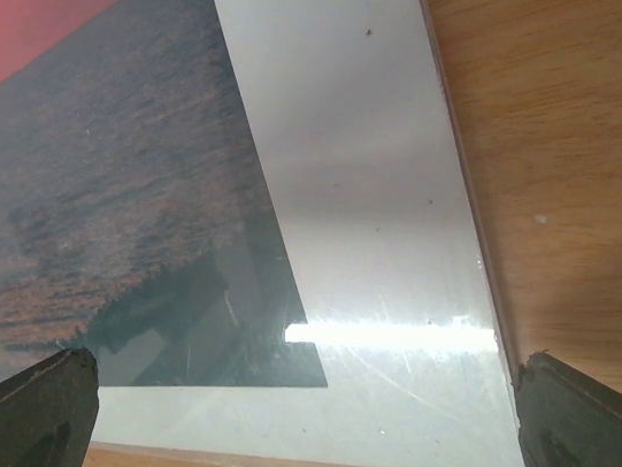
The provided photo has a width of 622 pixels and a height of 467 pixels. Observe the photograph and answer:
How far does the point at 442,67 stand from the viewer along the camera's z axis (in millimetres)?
105

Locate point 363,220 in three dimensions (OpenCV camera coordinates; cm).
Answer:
(1.5, -0.4, 12.4)

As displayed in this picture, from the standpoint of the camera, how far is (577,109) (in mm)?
99

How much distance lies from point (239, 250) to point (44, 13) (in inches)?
4.59

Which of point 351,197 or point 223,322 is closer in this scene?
point 351,197

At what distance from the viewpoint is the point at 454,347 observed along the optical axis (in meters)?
0.12

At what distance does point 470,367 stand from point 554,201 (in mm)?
48

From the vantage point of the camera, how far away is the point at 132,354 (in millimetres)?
182

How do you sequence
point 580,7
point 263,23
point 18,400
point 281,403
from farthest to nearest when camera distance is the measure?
point 281,403 → point 263,23 → point 580,7 → point 18,400

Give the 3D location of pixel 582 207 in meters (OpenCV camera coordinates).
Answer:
(0.063, -0.006, 0.104)

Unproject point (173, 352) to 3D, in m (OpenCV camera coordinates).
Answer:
(-0.052, 0.045, 0.172)

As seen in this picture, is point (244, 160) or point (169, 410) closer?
point (244, 160)

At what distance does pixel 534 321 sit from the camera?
11.4cm

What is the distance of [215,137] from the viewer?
0.453ft

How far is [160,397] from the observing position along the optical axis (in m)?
0.18

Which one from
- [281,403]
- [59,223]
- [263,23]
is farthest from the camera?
[59,223]

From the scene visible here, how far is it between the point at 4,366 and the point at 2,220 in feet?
0.29

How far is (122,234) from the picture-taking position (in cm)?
16.6

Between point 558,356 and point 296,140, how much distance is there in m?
0.09

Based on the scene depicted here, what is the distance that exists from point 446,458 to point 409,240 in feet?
0.21

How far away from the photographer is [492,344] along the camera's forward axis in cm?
11.7

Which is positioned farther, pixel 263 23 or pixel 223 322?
pixel 223 322
